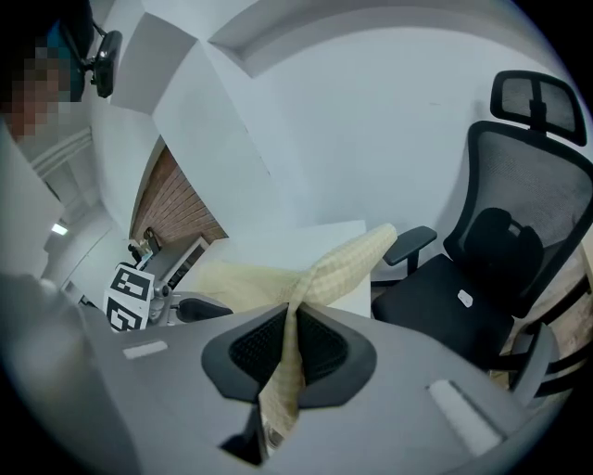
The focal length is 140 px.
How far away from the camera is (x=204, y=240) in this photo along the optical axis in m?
1.172

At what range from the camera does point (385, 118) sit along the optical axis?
13.34 inches

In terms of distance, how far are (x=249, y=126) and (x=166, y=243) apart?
86.72 inches

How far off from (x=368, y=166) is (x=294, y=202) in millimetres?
317

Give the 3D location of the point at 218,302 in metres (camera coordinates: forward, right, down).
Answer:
(0.226, -0.142, 0.128)

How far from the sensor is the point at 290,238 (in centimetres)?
48.2

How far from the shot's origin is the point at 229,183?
467 mm

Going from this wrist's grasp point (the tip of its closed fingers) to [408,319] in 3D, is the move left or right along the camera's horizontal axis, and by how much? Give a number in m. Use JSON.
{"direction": "right", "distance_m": 0.400}

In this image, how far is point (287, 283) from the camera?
0.320m

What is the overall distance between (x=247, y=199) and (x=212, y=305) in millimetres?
379

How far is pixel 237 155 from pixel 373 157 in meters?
0.472

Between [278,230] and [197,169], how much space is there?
16.17 inches

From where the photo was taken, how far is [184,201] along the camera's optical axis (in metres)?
0.935

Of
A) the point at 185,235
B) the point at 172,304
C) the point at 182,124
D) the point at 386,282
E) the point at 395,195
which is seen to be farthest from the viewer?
the point at 185,235

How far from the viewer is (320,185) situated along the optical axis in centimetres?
57.3

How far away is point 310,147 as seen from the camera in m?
0.481

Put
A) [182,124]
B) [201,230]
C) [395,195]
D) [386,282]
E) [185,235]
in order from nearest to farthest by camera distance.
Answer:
[182,124] → [395,195] → [386,282] → [201,230] → [185,235]

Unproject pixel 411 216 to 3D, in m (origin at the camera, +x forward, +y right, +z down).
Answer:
(0.527, 0.529, -0.079)

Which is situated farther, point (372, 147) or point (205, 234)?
point (205, 234)

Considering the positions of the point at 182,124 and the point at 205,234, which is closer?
the point at 182,124

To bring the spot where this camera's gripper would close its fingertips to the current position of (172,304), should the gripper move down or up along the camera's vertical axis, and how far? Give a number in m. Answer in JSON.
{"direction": "down", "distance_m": 0.063}

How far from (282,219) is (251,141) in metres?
0.275

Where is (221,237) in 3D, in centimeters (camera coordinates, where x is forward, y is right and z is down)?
(108.7, -60.5, 2.5)

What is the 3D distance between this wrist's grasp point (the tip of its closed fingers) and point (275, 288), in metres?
0.234

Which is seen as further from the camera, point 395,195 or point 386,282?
point 386,282

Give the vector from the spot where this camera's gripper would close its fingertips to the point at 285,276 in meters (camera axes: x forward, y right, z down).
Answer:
(0.234, -0.016, 0.051)

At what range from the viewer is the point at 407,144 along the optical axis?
1.199ft
